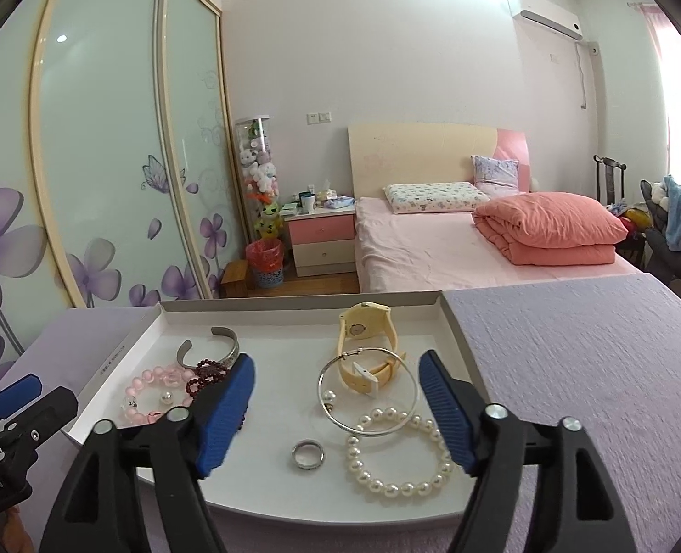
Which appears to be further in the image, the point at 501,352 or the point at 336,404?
the point at 501,352

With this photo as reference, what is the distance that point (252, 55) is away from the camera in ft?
5.254

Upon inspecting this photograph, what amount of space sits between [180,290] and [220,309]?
3.915 ft

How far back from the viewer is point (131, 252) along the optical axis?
0.918 meters

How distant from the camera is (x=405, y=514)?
11.3 centimetres

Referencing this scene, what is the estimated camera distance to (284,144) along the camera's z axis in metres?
1.941

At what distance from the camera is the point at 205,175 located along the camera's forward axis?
1.533 meters

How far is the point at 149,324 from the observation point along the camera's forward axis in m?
0.273

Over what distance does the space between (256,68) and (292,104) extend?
1.465ft

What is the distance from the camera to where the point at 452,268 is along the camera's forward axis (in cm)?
101.8

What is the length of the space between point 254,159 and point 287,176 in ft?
1.075

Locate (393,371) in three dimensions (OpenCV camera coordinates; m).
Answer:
(0.040, 0.071, 0.203)

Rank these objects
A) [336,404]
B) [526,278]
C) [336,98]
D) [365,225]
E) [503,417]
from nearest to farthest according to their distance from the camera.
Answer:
[503,417] → [336,404] → [526,278] → [365,225] → [336,98]

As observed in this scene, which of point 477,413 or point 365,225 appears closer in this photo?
point 477,413

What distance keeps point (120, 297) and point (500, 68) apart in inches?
114.57

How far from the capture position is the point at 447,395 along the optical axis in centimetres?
8.0

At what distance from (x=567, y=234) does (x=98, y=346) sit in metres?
1.412

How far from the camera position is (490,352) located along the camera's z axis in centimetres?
22.7

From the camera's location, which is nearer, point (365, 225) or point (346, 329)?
point (346, 329)

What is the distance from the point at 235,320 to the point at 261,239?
178.4 cm

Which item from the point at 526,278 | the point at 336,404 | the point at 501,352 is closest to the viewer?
the point at 336,404

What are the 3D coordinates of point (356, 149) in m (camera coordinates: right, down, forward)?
(0.117, -0.916, 1.897)

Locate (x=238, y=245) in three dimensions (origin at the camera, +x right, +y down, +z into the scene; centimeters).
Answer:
(-77.0, -23.5, 204.3)
